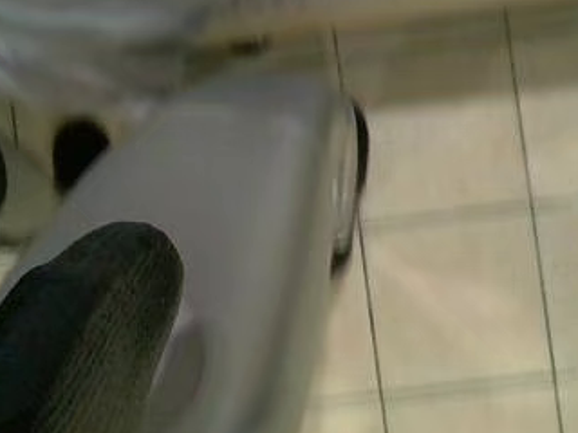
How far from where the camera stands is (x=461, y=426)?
0.726 metres

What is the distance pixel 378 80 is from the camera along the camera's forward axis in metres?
0.732

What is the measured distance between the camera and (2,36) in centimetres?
37.8

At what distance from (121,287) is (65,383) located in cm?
1.8

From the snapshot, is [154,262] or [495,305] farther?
[495,305]

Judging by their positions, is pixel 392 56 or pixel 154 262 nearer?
pixel 154 262

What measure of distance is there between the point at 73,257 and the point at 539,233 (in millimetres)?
686

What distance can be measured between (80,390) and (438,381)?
27.36 inches

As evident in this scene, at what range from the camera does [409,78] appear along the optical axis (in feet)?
2.392

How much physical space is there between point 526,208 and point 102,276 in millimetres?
686

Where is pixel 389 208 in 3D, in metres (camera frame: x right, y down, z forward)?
(0.101, -0.008, 0.734)

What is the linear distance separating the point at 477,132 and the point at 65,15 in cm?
46.4

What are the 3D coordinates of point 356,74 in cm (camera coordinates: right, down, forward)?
(6.9, -14.2, 73.4)

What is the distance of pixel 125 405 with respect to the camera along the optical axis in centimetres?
8.7

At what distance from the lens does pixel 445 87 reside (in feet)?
2.380

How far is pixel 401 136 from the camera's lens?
0.731 m

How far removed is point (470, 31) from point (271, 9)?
0.267 m

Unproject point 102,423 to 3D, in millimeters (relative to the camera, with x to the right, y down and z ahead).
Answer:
(-19, 22, 79)

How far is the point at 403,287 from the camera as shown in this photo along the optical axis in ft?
2.406

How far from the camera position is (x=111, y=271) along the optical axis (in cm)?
8.6
